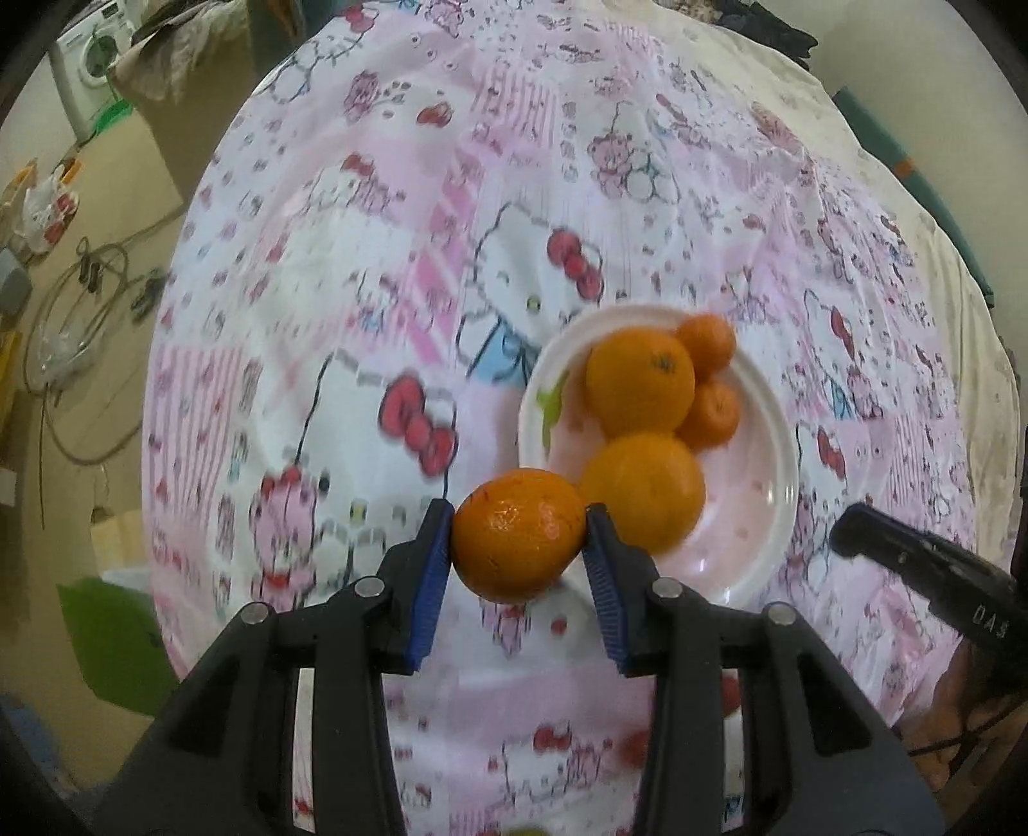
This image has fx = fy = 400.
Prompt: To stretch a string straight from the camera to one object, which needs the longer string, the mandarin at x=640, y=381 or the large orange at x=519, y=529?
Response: the mandarin

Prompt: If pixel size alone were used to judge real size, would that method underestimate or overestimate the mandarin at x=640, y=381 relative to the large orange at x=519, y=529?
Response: underestimate

